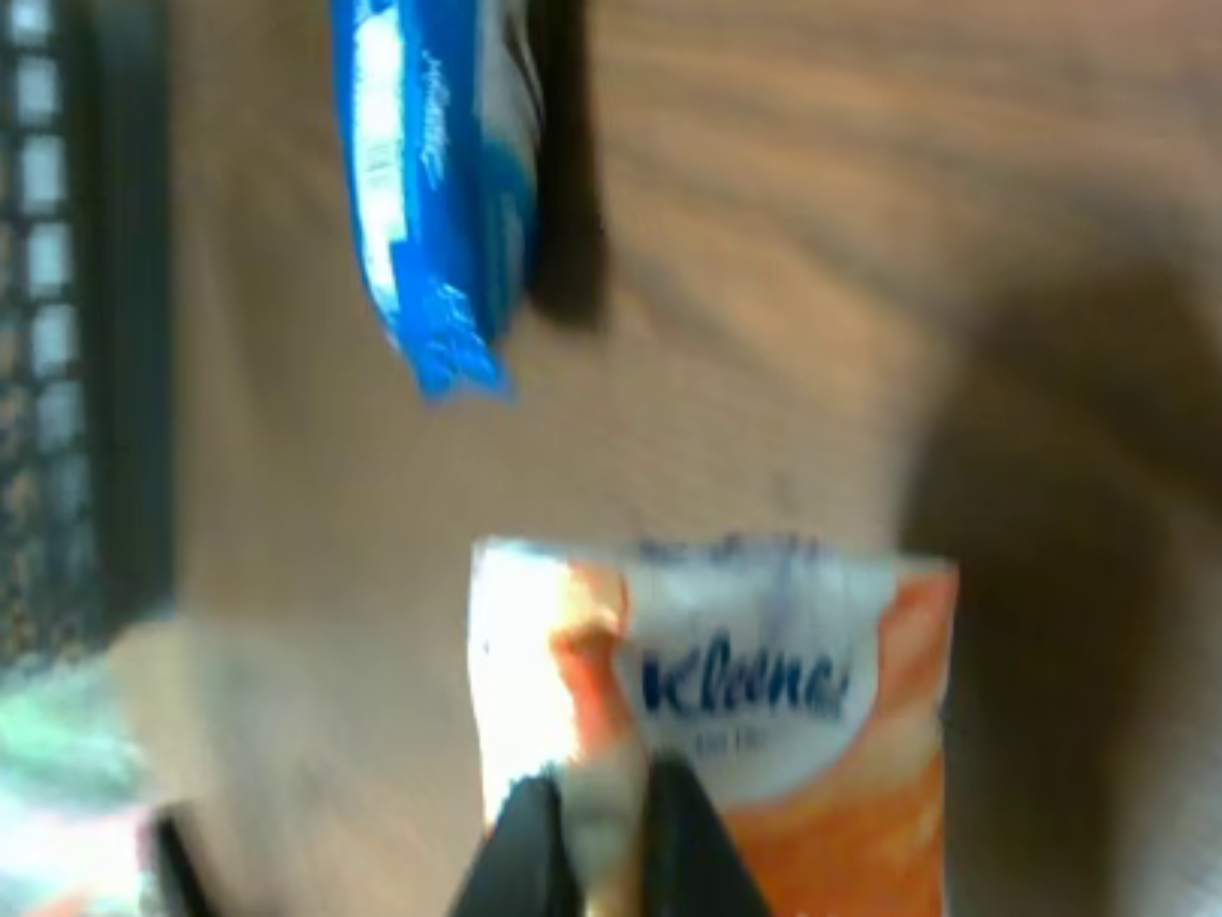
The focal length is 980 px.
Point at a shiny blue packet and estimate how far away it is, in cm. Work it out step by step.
Pixel: (442, 101)
Edge pixels: (348, 171), (535, 171)
Span in the image = 535 − 348 = 187 px
True span ≈ 3.4 cm
Distance from the camera = focal length × true span ÷ span in the image = 980 × 3.4 ÷ 187 = 17.8 cm
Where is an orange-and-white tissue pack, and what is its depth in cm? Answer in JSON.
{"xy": [743, 653], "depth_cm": 9.6}
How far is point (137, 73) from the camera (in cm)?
41.8
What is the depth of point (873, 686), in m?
0.102
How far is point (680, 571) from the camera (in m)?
0.097
